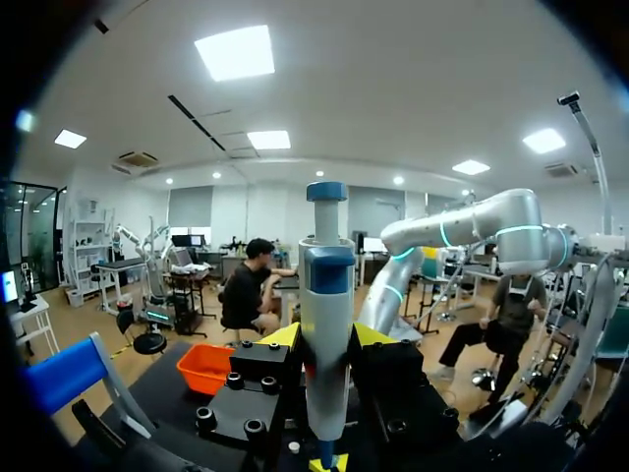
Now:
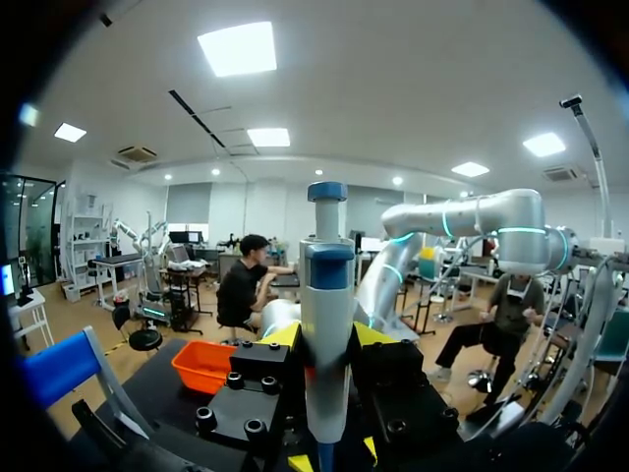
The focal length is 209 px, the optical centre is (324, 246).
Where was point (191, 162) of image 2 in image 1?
[192, 166]
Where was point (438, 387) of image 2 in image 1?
[441, 387]
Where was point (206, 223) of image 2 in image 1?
[209, 226]
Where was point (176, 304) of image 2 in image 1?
[180, 307]
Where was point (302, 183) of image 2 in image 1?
[302, 185]
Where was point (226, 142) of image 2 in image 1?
[226, 145]
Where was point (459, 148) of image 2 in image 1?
[459, 147]
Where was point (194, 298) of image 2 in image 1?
[197, 301]
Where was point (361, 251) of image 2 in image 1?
[363, 251]
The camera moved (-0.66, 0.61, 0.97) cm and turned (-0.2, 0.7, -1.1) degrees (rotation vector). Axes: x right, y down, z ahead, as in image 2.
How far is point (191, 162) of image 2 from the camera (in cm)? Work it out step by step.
In image 1: (192, 166)
Lens distortion: too large to triangulate
Depth by eye ≈ 324.9 cm
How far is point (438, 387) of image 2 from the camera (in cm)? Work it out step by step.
In image 1: (441, 387)
Lens distortion: too large to triangulate
Depth by eye ≈ 125.2 cm
